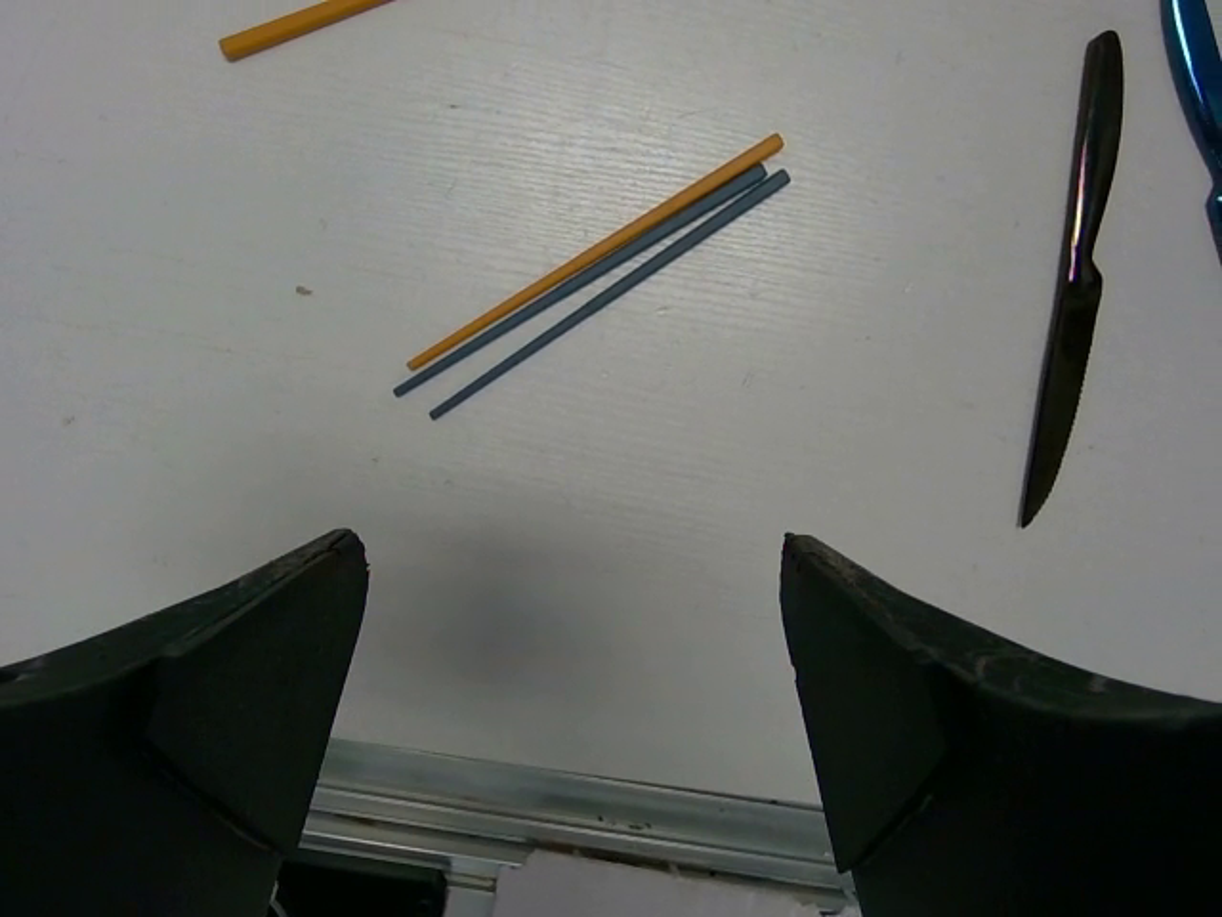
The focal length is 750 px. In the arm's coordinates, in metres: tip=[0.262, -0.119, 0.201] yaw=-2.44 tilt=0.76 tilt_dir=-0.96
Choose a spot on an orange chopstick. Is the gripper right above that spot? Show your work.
Orange chopstick: at (770, 144)
Going straight down, the gripper lands at: (553, 448)
Gap right in the image ≈ 0.094 m
Gap up in the image ≈ 0.131 m
Image right, in the arm's axes = (cos(yaw), sin(yaw)) = (cos(-2.44), sin(-2.44)) = (-0.764, -0.645)
Image up, in the arm's axes = (-sin(yaw), cos(yaw)) = (0.645, -0.764)
Move = gap right · image right + gap up · image up = 0.094 · (-0.764, -0.645) + 0.131 · (0.645, -0.764) = (0.013, -0.161) m
New position = tip + move = (0.262, -0.119) + (0.013, -0.161) = (0.275, -0.280) m
Length of the move = √(0.013² + (-0.161)²) = 0.162 m
Lined up (within 0.02 m)? 0.162 ≥ 0.02, so no
